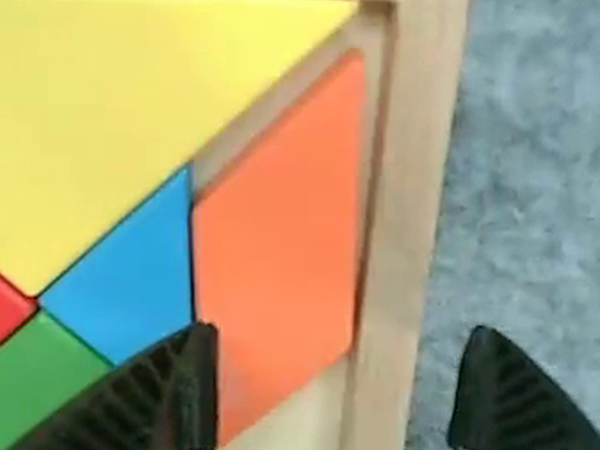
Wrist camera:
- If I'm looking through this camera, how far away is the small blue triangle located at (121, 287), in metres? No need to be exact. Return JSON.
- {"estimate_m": 0.13}
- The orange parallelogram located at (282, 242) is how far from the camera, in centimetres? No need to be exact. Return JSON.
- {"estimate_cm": 13}
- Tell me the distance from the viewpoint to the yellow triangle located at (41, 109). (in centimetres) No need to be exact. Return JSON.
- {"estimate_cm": 12}
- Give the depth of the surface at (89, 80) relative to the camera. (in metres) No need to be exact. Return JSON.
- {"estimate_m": 0.11}
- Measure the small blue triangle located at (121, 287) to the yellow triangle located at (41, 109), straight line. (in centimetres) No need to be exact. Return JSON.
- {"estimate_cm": 3}
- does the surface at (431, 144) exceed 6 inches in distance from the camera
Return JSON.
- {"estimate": false}
